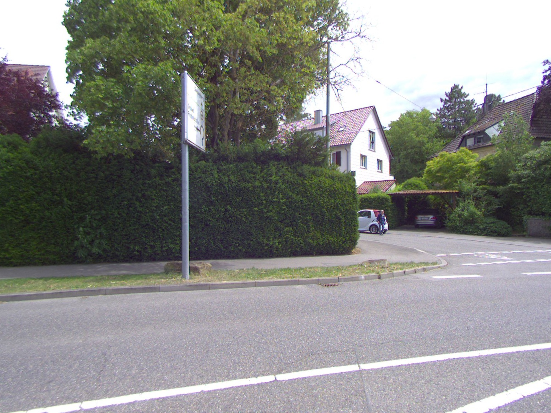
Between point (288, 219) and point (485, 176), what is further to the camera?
point (485, 176)

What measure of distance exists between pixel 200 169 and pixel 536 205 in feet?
65.9

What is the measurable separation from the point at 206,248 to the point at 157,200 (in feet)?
7.17

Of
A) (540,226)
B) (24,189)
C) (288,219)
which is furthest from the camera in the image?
(540,226)

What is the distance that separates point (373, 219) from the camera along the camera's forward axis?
22458 millimetres

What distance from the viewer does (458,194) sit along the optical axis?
78.9 ft

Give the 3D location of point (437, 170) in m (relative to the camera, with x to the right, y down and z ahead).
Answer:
(13.54, -2.92, 29.19)

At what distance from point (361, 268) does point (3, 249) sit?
33.2 feet

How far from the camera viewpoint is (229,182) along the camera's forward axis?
1142 centimetres

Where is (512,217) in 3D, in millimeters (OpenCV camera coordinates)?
(15024, 672, 22290)

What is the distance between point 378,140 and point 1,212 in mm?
34919

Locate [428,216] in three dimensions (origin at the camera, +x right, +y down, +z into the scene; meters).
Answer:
(11.06, 0.71, 25.18)

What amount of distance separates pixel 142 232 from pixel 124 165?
2.19m

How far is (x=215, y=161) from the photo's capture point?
11726 millimetres

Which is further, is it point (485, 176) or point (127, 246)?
point (485, 176)

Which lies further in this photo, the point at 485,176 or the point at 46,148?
the point at 485,176

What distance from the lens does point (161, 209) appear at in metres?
10.7

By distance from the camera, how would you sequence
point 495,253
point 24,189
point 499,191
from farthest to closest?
1. point 499,191
2. point 495,253
3. point 24,189

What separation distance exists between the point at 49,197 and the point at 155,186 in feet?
9.92

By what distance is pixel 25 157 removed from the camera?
9.65m

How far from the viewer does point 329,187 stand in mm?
12639

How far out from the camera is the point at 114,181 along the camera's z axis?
33.8ft

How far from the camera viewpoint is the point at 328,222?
12.5 metres
